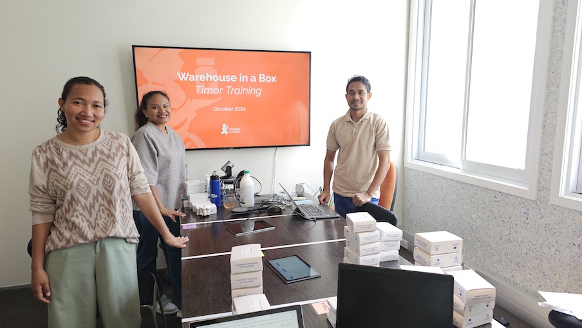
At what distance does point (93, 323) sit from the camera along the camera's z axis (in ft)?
4.95

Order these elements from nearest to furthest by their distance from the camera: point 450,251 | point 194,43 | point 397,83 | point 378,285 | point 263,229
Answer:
point 378,285
point 450,251
point 263,229
point 194,43
point 397,83

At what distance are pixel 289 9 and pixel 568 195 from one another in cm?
275

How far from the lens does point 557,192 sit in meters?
2.14

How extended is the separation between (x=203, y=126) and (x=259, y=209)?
3.71 ft

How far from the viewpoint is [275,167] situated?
11.3 feet

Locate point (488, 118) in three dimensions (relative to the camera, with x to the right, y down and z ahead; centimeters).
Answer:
(173, -39, 286)

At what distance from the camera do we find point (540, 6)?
2336 mm

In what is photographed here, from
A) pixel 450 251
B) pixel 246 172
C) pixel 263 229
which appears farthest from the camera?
pixel 246 172

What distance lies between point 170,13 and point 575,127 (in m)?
3.25

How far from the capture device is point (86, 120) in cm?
146

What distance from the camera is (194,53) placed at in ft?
9.98

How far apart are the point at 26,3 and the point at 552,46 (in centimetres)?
401

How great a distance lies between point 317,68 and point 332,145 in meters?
0.98

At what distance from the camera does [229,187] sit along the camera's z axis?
283 centimetres

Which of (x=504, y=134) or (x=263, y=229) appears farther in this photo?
(x=504, y=134)

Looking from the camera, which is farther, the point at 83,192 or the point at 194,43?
the point at 194,43

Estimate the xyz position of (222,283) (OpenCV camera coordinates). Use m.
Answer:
(-0.29, 0.50, 1.39)

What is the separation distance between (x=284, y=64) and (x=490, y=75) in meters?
1.85

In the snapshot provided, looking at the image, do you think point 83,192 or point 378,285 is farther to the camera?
point 83,192

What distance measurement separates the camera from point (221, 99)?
3.18 metres

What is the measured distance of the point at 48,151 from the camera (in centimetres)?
144

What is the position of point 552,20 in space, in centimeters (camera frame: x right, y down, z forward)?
(173, -95, 218)
